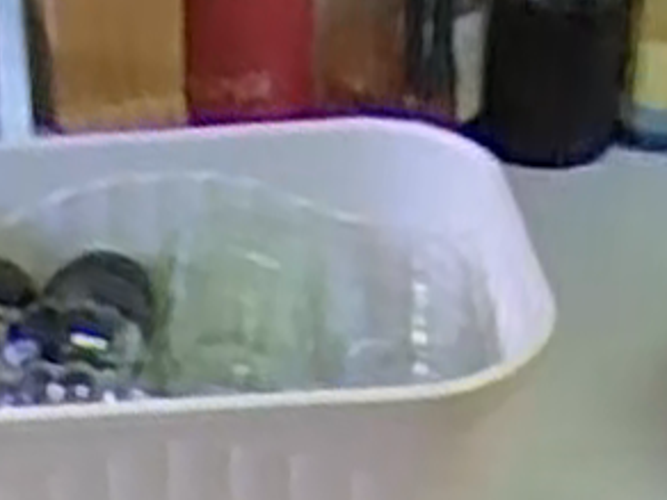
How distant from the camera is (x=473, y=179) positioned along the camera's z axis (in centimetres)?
92.6

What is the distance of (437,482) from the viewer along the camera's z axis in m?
0.747

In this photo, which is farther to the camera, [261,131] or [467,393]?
[261,131]

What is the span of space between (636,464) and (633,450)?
21 millimetres

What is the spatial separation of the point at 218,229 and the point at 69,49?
172mm

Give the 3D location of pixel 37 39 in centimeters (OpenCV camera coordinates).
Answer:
(-16.4, -11.7, 101.3)

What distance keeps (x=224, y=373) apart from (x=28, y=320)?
0.097m

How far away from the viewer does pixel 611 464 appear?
2.695 feet

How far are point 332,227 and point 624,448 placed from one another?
17.8 cm

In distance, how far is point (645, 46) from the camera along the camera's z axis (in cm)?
115.8

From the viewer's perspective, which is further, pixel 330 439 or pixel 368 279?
pixel 368 279

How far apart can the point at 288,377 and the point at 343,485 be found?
0.130 metres

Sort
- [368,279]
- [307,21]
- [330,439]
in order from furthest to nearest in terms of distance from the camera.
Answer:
[307,21], [368,279], [330,439]

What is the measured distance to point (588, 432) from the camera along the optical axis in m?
0.842

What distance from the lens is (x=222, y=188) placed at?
35.91 inches

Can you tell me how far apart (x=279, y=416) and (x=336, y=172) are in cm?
24.1

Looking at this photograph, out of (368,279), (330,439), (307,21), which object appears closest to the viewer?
(330,439)

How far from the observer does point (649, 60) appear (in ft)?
3.774

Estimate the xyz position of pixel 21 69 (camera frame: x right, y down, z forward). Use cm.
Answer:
(-16.5, -9.6, 96.5)

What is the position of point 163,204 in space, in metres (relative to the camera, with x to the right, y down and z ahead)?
(-0.085, -0.023, 0.916)

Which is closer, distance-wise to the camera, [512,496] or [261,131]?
[512,496]

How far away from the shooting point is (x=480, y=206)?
0.926 m

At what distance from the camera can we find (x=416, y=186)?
0.895 m
